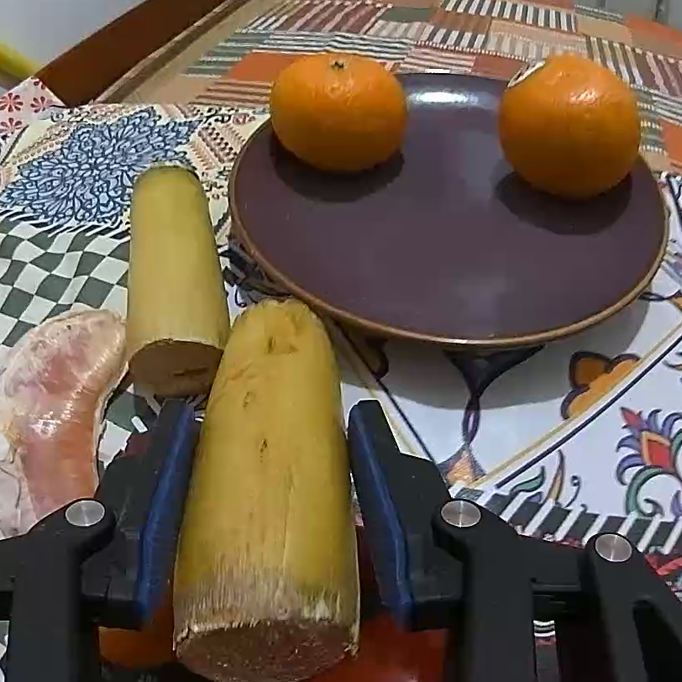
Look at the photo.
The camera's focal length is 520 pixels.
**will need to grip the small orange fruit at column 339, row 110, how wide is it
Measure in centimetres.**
6.1 cm

